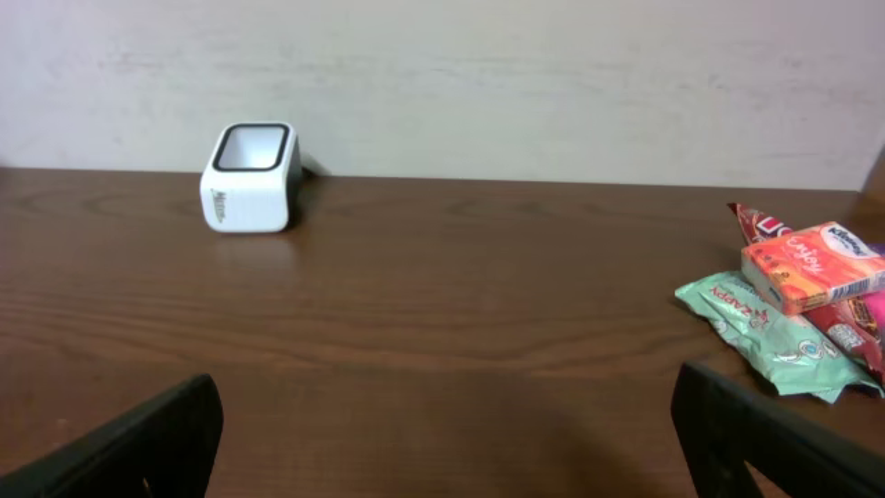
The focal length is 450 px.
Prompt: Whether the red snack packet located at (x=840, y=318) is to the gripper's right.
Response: yes

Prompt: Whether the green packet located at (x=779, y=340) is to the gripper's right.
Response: yes

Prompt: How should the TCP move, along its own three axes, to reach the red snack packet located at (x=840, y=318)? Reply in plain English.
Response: The hand-frame displacement from the fingertips to the red snack packet located at (x=840, y=318) is 277 millimeters right, 102 millimeters down and 190 millimeters forward.

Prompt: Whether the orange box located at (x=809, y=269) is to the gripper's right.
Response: yes

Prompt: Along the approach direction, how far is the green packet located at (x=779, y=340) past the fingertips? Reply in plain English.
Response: The forward offset of the green packet located at (x=779, y=340) from the gripper's fingertips along the gripper's pointing direction is 188 millimeters.

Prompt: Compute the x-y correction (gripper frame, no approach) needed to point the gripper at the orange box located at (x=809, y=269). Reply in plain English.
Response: The sideways and vertical offset from the gripper's axis to the orange box located at (x=809, y=269) is 265 millimeters right and 76 millimeters down.

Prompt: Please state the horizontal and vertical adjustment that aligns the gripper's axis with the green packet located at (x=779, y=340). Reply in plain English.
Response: The alignment correction needed for the green packet located at (x=779, y=340) in the gripper's own frame is 239 millimeters right and 119 millimeters down.

